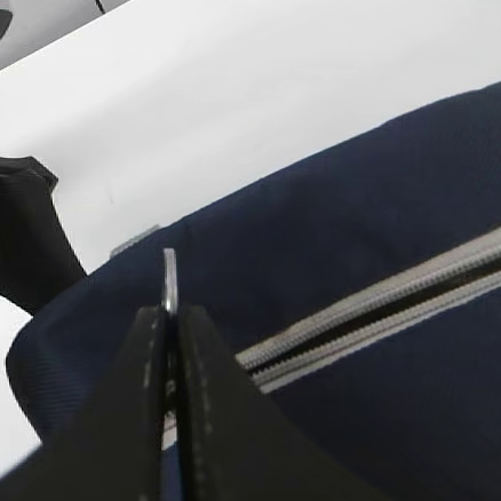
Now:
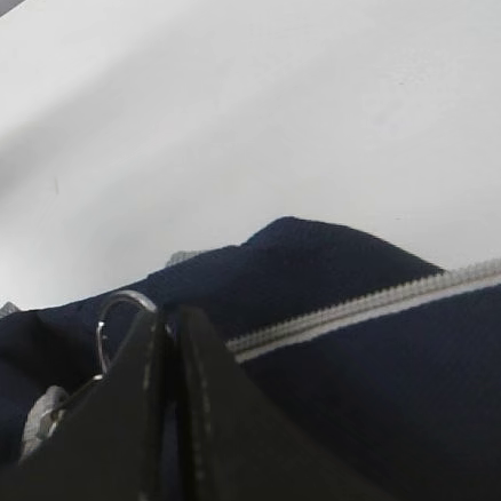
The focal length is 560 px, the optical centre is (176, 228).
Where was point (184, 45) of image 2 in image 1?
[241, 74]
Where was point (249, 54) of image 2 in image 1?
[306, 84]
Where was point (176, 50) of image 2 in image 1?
[234, 79]
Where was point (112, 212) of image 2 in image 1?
[179, 215]
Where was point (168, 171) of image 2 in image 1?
[233, 181]
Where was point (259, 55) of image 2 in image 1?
[315, 85]
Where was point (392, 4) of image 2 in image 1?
[439, 48]
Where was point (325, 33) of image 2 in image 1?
[377, 70]
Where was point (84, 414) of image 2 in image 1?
on the gripper
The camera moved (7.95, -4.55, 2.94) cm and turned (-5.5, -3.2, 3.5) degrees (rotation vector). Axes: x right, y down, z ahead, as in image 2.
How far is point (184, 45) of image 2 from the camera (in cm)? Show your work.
Match in image 1: (241, 74)
Lens distortion: small
Without the rotation = (241, 74) rotated by (5.5, 3.2, -3.5) degrees = (264, 8)
Parallax in x = 264 - 184 = 80 px
Pixels from centre = 264 - 176 = 88 px
Depth = (focal length × move right - pixels from centre × move ahead) / parallax = (560 × 7.95 - 88 × 2.94) / 80 = (4452 - 258.72) / 80 = 4193.28 / 80 = 52.4 cm
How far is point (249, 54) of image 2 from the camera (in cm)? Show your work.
Match in image 1: (306, 84)
Lens distortion: small
Without the rotation = (306, 84) rotated by (5.5, 3.2, -3.5) degrees = (333, 13)
Parallax in x = 333 - 249 = 84 px
Pixels from centre = 333 - 176 = 157 px
Depth = (focal length × move right - pixels from centre × move ahead) / parallax = (560 × 7.95 - 157 × 2.94) / 84 = (4452 - 461.58) / 84 = 3990.42 / 84 = 47.5 cm
